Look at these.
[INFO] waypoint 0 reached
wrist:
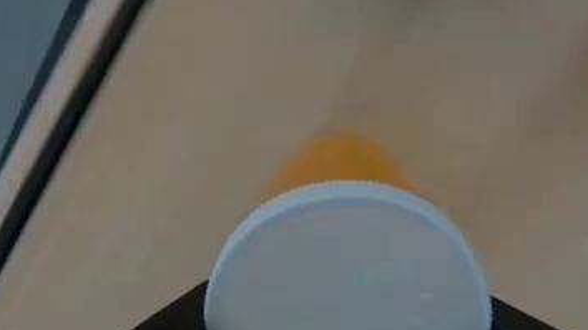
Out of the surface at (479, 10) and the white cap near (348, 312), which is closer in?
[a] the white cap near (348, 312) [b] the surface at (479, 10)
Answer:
[a]
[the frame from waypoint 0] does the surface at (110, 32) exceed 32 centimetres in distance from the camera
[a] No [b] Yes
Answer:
[a]
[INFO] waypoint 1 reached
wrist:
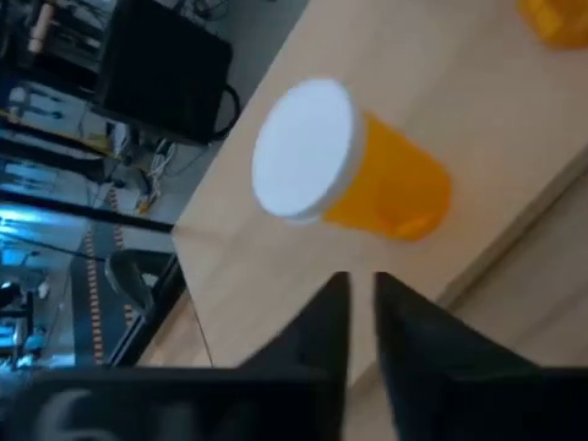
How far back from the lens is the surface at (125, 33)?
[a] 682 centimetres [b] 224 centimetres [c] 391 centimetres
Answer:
[b]
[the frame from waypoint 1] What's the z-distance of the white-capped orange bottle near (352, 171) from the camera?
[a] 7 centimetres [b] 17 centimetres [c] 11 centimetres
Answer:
[c]
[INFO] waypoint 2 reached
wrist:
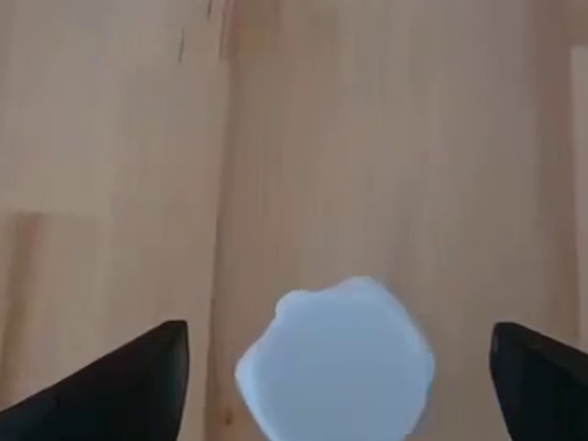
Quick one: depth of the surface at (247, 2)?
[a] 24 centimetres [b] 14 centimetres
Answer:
[a]
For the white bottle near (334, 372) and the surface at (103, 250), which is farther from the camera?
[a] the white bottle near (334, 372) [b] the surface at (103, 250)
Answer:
[b]
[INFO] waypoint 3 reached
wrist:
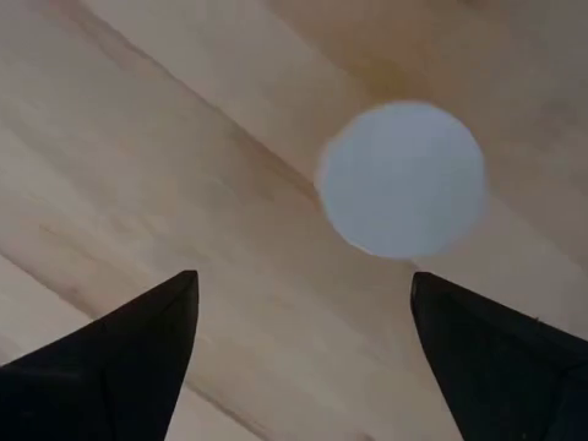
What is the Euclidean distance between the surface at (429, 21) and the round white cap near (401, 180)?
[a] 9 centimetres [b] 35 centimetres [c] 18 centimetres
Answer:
[a]
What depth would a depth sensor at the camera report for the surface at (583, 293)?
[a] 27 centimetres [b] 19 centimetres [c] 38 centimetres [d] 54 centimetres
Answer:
[b]
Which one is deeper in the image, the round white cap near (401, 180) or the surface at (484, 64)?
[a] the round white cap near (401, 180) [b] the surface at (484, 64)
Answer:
[b]
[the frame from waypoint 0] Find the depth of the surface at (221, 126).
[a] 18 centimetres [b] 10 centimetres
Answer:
[a]
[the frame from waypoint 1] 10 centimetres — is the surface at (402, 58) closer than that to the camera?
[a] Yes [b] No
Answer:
[b]
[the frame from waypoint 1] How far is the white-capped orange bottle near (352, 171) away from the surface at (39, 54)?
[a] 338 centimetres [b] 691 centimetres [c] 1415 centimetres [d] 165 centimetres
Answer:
[a]
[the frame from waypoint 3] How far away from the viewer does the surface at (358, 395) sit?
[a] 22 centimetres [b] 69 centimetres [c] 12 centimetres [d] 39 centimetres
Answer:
[a]
